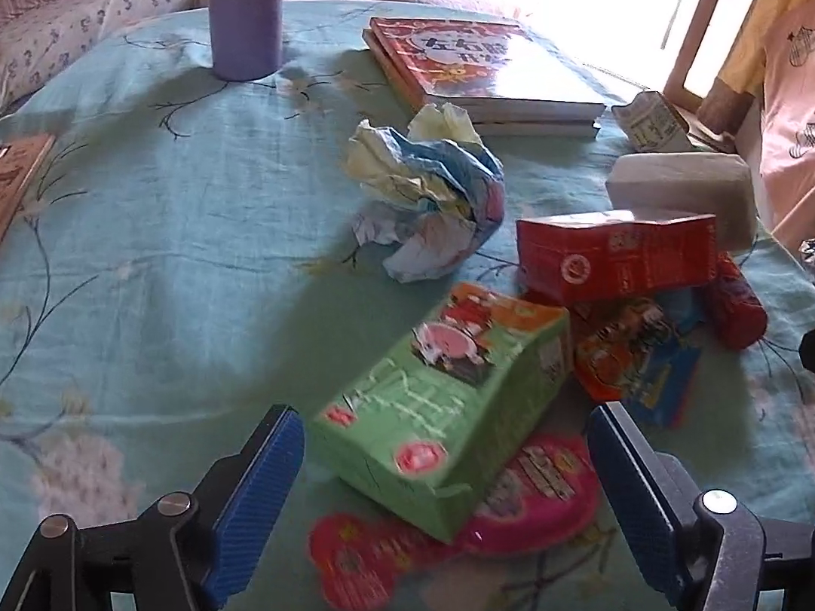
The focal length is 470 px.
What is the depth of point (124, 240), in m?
0.199
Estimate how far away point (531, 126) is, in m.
0.325
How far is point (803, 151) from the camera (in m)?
0.984
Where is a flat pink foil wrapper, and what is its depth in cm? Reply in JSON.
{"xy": [514, 513], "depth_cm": 13.5}
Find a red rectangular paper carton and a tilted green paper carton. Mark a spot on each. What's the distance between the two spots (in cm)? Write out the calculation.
Red rectangular paper carton: pixel (616, 254), depth ≈ 17.8 cm
Tilted green paper carton: pixel (446, 404), depth ≈ 13.3 cm
Difference across the image ≈ 8.3 cm
Depth difference = 17.8 - 13.3 = 4.5 cm
Straight-line distance = √(difference across the image² + depth difference²) = √(8.3² + 4.5²) = 9.4 cm
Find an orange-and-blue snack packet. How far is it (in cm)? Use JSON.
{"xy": [634, 366], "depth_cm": 17.8}
